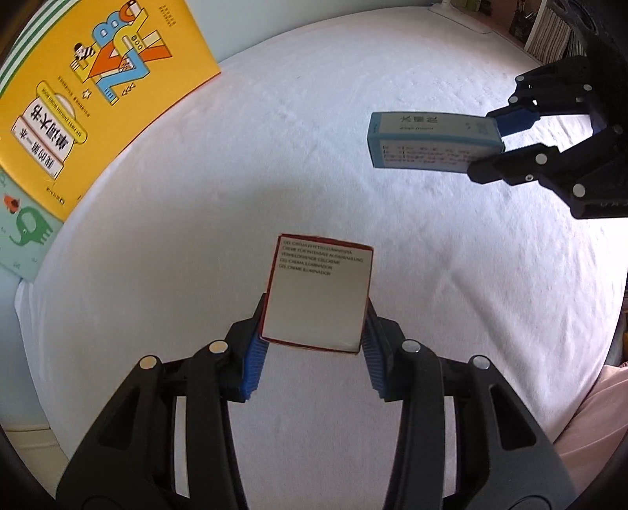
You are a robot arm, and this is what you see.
Input: Estimate the depth separation of point (x=331, y=62) relative to point (x=306, y=377).
Output: About 97 mm further away.
Input: Checking: how far is point (x=386, y=83) from my camera right now?
Output: Roughly 221 mm from the viewpoint.
Input: How far is point (x=338, y=81) away from point (x=153, y=91)?
Output: Somewhere around 238 mm.
Input: If I'm looking through this camera, how far away is point (x=153, y=91)?
Output: 214 mm or so.
Input: Camera distance of point (x=338, y=81)?
Output: 227 mm.
Input: Please tell me the depth of point (x=490, y=339) as seen from the camera.
Output: 137 mm, roughly.
Input: Need depth of point (x=502, y=162) from the camera.
Output: Around 95 mm.
